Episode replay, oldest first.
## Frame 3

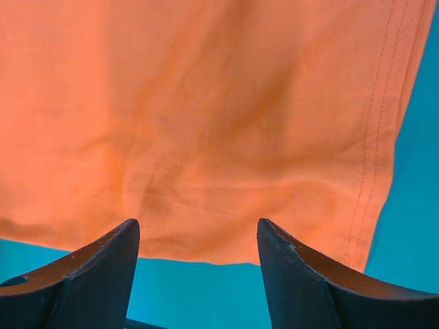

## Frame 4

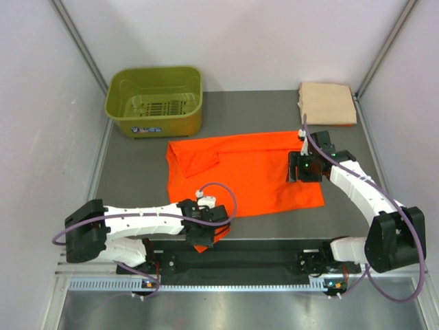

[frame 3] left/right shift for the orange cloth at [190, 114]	6 mm left
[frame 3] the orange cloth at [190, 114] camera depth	207 mm
